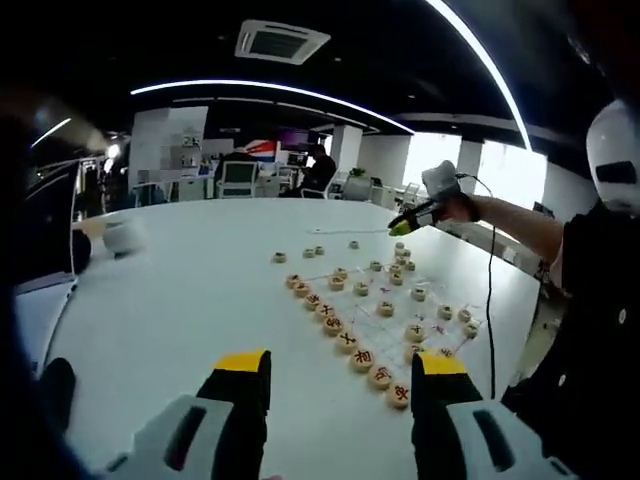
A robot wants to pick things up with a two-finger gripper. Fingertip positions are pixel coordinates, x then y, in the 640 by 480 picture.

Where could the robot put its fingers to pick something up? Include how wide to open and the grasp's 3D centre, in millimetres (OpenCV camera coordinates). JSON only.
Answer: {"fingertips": [[405, 293], [429, 298]], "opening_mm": 47, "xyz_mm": [149, 68, 358]}

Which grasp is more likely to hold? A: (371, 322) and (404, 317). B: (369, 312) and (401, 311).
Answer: B

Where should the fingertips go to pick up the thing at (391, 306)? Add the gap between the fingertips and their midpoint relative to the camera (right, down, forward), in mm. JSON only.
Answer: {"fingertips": [[370, 305], [399, 315]], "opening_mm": 46, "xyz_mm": [75, 79, 307]}

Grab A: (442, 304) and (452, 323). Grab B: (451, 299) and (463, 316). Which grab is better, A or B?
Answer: A

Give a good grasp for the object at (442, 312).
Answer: [[432, 307], [456, 319]]

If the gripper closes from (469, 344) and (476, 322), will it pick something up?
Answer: Yes

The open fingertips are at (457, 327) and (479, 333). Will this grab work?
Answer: Yes

